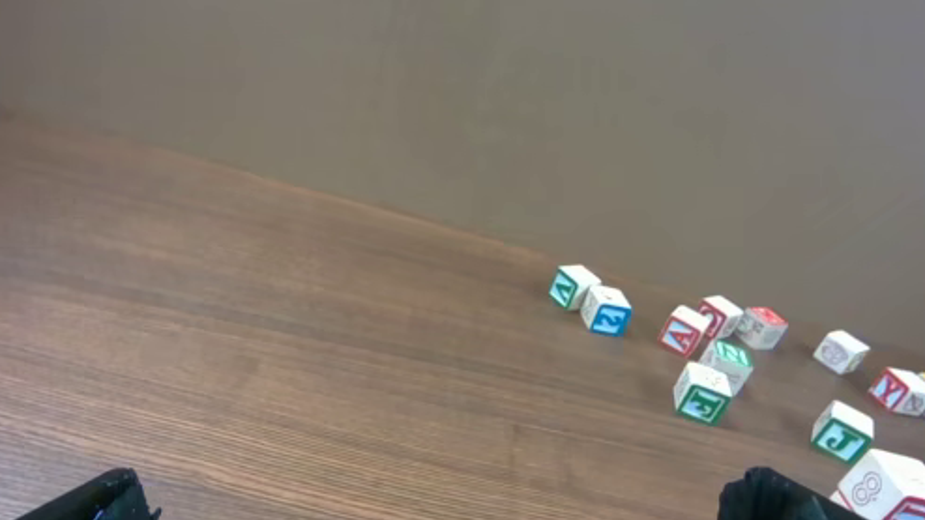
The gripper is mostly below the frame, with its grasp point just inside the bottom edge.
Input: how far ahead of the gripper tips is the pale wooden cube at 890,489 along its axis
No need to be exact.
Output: 15 cm.
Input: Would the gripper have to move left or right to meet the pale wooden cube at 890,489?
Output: Right.
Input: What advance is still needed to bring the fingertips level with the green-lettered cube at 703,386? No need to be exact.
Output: 29 cm.
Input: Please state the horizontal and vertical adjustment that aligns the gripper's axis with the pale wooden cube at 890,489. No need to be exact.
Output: Right: 21 cm; down: 14 cm.
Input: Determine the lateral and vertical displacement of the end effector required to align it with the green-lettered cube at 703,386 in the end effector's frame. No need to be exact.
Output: Right: 18 cm; down: 19 cm.
